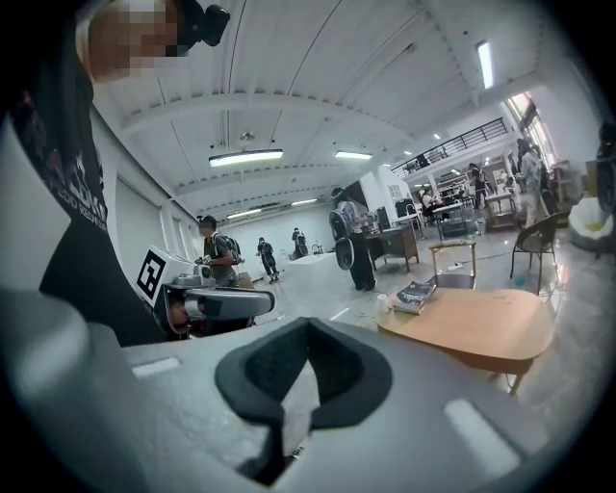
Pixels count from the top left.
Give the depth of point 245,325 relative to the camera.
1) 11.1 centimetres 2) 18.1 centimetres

2

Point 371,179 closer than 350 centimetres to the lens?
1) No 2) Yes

1

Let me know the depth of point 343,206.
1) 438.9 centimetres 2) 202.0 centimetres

2

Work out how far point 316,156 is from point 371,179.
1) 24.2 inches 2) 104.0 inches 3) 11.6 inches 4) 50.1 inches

2

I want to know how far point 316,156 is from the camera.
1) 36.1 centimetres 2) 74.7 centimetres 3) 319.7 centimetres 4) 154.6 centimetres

3

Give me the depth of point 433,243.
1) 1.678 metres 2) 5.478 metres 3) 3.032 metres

3

